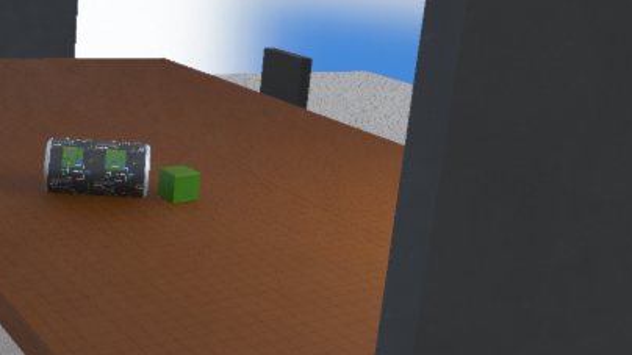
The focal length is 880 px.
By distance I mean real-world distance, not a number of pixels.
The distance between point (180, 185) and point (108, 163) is 9 cm.
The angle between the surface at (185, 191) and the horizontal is 90 deg.
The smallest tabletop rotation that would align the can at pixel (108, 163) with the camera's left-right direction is 11 deg.
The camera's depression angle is 16 deg.
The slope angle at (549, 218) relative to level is 90 deg.
